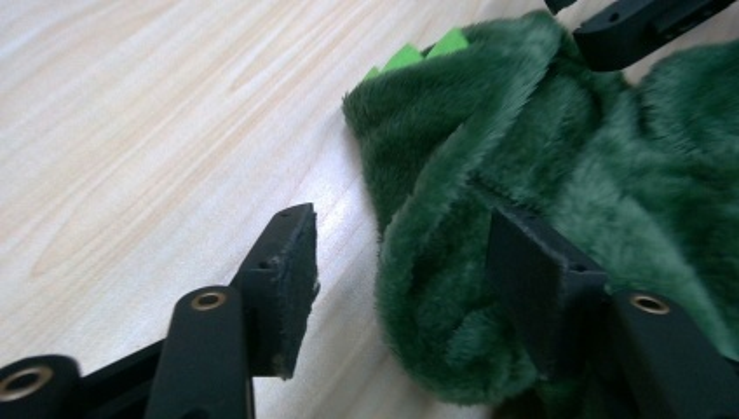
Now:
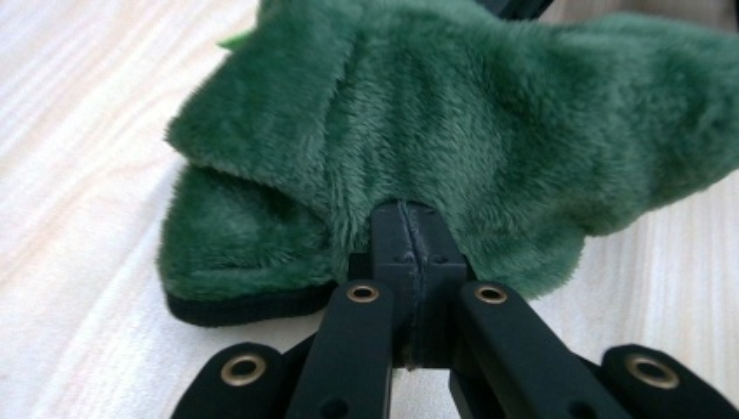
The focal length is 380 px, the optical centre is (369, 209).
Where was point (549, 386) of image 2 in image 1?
on the gripper
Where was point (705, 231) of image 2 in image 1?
out of view
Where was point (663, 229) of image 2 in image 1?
out of view
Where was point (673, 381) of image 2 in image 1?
on the gripper
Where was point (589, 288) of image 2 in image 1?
out of view
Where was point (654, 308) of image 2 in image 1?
out of view
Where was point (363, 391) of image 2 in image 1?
on the gripper
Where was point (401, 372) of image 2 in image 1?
out of view
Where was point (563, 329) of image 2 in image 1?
out of view
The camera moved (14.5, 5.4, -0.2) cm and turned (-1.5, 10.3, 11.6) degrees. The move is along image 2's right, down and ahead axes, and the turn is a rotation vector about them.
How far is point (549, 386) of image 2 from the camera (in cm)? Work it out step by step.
Same point in image 1: it moves with the camera, so can't triangulate
Depth ~ 5.0 cm
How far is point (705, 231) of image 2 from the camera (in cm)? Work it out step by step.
Same point in image 1: out of view, so can't triangulate
Depth ~ 15.9 cm
